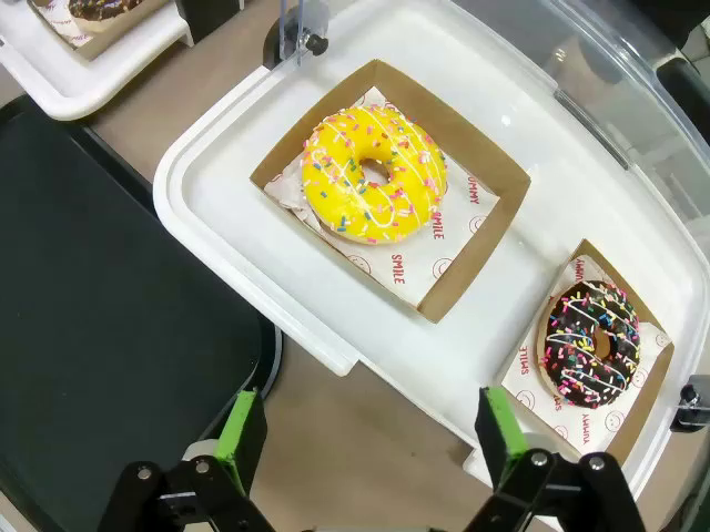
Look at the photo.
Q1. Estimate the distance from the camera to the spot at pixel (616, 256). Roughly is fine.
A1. about 240 millimeters

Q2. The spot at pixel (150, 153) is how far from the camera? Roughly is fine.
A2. about 257 millimeters

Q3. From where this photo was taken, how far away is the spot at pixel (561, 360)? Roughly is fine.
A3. about 204 millimeters

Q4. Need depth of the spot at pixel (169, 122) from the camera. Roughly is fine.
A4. about 261 millimeters

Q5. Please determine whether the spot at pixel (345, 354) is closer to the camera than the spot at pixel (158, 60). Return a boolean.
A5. true

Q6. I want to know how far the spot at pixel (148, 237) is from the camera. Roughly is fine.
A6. about 253 millimeters

